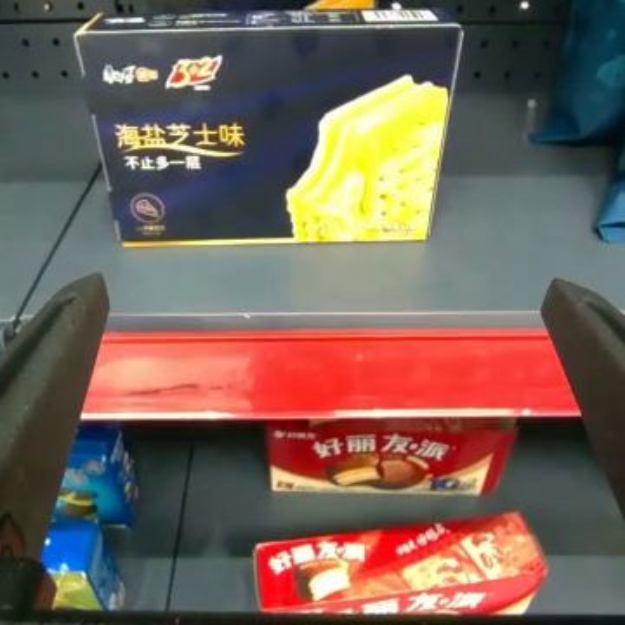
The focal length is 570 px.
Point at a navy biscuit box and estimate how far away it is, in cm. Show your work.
Position in the image: (269, 111)
Opposite edges: (96, 130), (445, 123)
Span in pixels = sqrt((445 - 96)^2 + (130 - 123)^2) = 349 px
Physical span: about 16.8 cm
Depth = focal length * physical span / span in pixels = 570 * 16.8 / 349 = 27.4 cm
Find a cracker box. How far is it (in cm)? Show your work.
Position in the image: (462, 566)
Opposite edges: (260, 594), (544, 559)
Span in pixels = sqrt((544 - 260)^2 + (594 - 559)^2) = 286 px
Physical span: about 24.4 cm
Depth = focal length * physical span / span in pixels = 570 * 24.4 / 286 = 48.6 cm
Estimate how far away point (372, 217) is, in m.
0.296
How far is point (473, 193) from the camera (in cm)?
34.3
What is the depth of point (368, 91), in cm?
26.6
